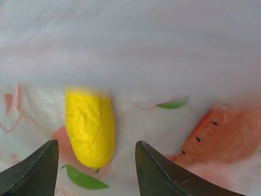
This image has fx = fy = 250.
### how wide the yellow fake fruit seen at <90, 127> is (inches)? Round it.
I'd estimate 2 inches.

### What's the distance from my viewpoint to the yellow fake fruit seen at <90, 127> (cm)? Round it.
Approximately 24 centimeters.

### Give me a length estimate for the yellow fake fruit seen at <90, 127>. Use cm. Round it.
That's around 8 centimeters.

